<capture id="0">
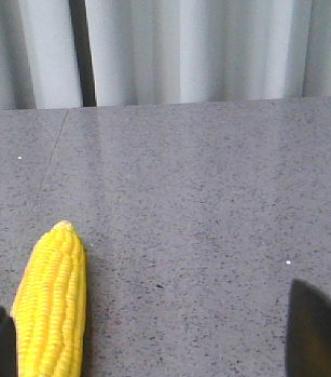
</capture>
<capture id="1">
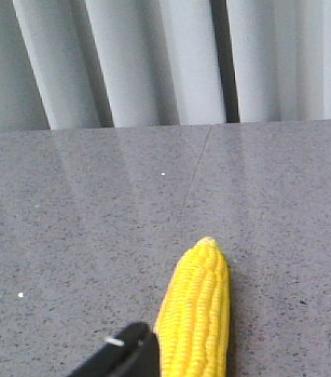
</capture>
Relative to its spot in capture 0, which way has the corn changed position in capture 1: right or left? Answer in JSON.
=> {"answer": "right"}
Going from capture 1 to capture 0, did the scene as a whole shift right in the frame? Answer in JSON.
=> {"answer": "no"}
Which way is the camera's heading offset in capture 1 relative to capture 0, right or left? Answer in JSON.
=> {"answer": "left"}
